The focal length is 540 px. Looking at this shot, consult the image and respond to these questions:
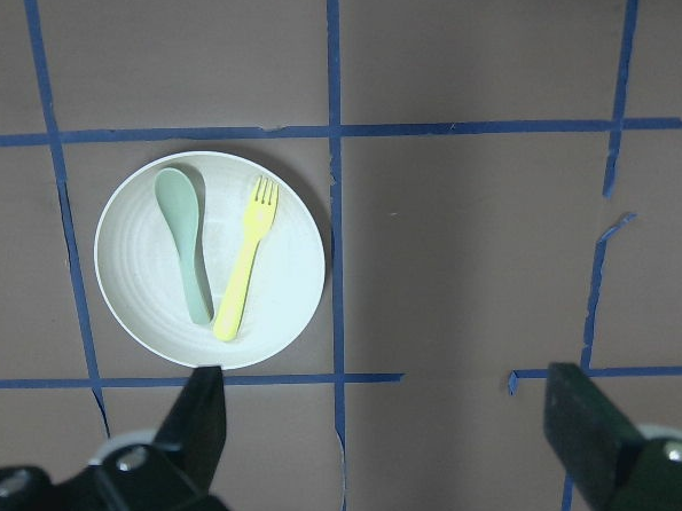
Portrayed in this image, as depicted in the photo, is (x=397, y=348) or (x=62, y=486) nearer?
(x=62, y=486)

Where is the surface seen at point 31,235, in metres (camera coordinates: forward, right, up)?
(0.481, -0.277, 0.018)

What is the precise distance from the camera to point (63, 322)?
50.7 centimetres

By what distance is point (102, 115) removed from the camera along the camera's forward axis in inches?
17.71

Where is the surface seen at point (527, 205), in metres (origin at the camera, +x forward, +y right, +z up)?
(0.471, 0.165, 0.044)

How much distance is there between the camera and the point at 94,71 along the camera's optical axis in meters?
0.439

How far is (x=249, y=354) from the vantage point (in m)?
0.499

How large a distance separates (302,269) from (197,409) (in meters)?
0.366

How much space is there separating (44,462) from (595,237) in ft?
1.921

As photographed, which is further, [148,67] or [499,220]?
[499,220]

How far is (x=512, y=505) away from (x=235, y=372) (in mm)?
325

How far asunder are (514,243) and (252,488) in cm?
36.4

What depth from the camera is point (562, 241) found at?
0.481 meters

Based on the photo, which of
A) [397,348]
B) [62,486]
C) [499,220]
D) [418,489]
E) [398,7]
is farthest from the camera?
[418,489]

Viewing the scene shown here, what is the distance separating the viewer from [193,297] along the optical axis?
484mm

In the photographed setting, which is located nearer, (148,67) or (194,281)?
(148,67)

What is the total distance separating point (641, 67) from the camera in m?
0.436

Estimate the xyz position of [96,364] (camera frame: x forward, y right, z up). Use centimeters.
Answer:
(52.1, -23.6, -10.6)

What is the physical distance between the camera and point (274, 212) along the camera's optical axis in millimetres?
465

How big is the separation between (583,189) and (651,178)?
0.059 meters

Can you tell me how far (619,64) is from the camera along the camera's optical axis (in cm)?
43.5

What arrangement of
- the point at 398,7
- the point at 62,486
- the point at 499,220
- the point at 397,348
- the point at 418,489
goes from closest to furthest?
the point at 62,486
the point at 398,7
the point at 499,220
the point at 397,348
the point at 418,489

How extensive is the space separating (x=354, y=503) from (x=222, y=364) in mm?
214
